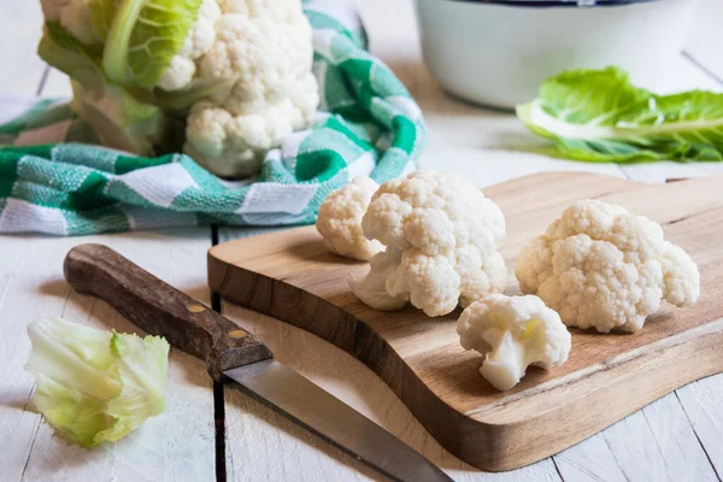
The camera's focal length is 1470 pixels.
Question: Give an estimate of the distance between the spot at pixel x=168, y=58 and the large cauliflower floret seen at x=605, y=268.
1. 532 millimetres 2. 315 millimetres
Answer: 2

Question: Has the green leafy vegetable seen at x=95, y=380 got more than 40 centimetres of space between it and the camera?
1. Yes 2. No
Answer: 1

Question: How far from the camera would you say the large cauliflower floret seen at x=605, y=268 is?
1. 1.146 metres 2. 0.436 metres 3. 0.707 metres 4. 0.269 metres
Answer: 3

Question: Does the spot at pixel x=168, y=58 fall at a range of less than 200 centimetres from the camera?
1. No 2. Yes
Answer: 2

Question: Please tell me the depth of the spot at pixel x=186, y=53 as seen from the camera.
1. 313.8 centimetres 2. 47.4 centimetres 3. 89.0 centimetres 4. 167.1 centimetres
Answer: 3

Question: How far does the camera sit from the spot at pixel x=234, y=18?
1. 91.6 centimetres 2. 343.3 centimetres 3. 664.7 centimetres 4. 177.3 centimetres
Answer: 1

